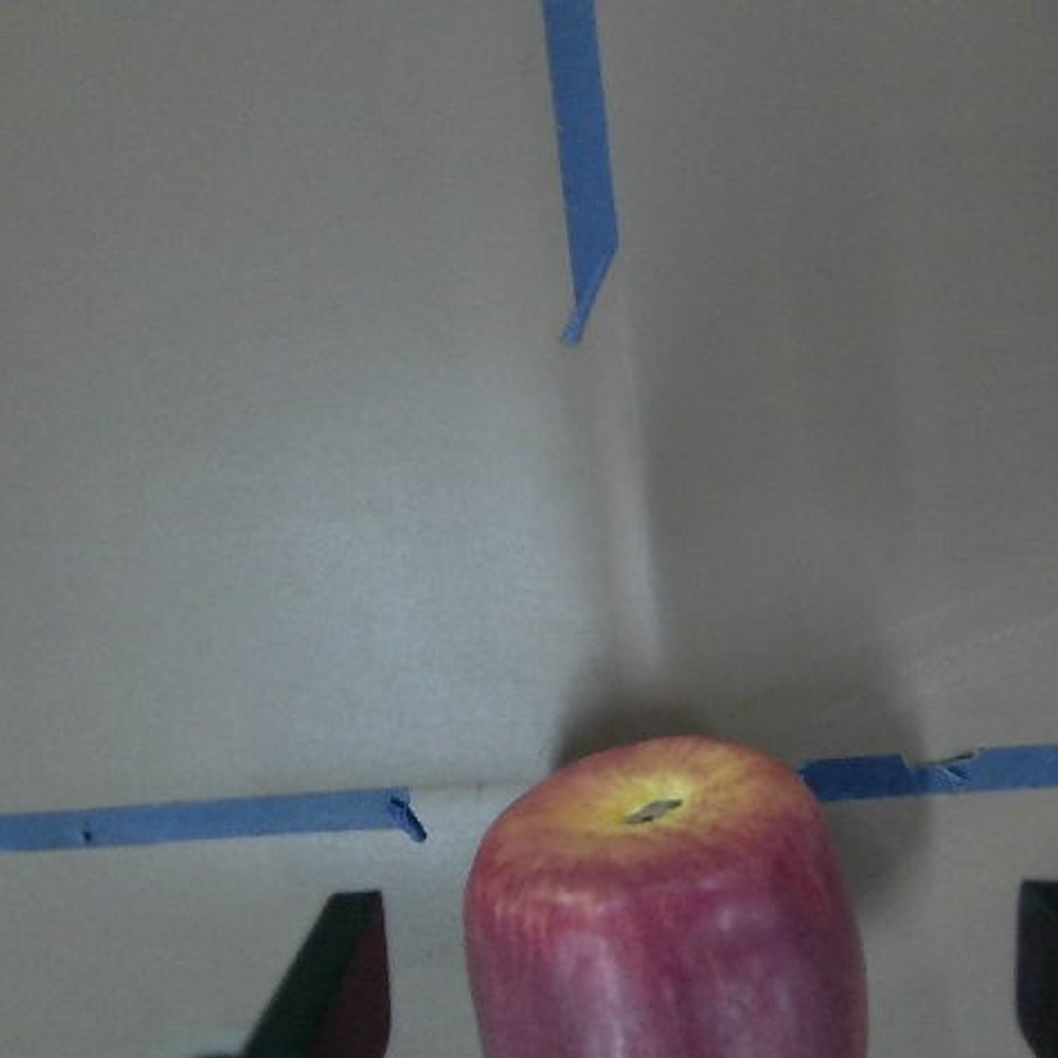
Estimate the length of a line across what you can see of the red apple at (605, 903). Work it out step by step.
Real span ≈ 6.8 cm
Opposite edges: (465, 903), (847, 903)
Span in the image = 847 - 465 = 382 px
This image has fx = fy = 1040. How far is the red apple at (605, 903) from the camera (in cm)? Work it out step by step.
Depth = focal length × real span / span in the image = 1040 × 6.8 / 382 = 18.5 cm
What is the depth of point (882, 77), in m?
0.20
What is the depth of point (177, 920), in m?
0.25
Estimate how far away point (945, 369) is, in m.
0.20
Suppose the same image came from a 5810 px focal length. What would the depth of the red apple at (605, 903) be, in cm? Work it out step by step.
Depth = focal length × real span / span in the image = 5810 × 6.8 / 382 = 103.4 cm
